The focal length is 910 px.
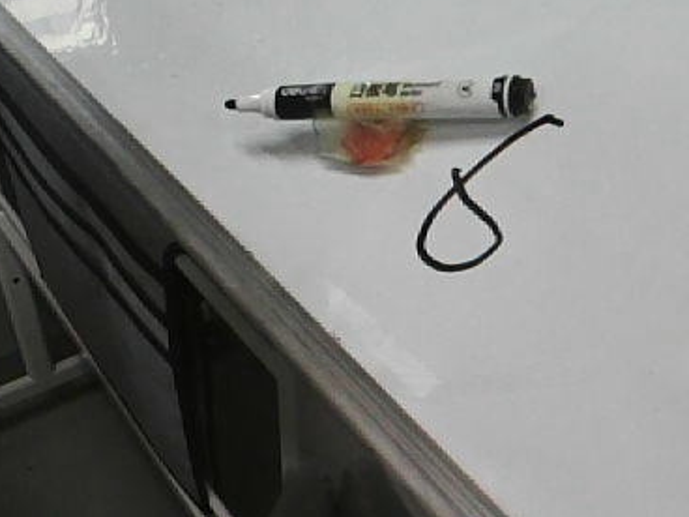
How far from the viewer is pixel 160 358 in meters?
0.678

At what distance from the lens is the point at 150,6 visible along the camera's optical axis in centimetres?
50.5

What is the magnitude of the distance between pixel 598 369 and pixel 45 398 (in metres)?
1.249

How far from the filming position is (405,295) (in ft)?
1.138

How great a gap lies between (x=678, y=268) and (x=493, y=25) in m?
0.129

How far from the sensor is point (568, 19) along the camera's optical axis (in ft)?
1.154

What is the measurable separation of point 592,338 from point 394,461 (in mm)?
80

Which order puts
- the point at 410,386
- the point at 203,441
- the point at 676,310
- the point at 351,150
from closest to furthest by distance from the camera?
the point at 676,310 < the point at 410,386 < the point at 351,150 < the point at 203,441

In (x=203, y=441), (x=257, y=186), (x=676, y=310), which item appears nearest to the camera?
(x=676, y=310)

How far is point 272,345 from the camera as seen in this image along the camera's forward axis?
373 millimetres

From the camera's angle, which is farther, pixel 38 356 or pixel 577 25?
pixel 38 356

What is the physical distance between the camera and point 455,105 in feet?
1.124

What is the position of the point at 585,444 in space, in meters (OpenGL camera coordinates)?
(0.078, -0.060, -0.296)

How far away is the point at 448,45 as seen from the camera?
378 mm

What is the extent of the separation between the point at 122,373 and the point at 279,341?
487 mm

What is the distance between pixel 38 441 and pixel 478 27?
1.194m

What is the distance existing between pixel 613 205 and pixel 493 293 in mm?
51

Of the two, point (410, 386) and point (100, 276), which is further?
point (100, 276)

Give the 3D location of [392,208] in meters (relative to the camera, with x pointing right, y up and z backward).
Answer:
(0.019, 0.020, -0.364)

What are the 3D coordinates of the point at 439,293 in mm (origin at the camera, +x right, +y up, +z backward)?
(35, -13, -339)

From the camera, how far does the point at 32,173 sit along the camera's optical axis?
2.594 ft

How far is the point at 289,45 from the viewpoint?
429 millimetres
